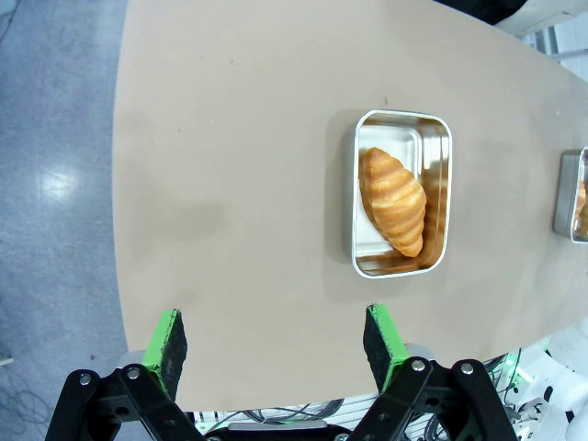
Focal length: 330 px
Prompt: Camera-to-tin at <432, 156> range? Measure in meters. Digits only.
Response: 0.401

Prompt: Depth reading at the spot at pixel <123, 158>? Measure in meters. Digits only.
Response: 0.339

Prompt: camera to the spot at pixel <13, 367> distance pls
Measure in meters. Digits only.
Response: 1.169

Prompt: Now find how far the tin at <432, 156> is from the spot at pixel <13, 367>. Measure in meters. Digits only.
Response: 1.925

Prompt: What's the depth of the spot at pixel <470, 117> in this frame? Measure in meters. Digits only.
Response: 0.419

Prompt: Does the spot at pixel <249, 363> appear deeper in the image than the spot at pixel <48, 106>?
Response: no

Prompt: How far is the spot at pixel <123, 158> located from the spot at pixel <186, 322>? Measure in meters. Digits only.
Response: 0.210

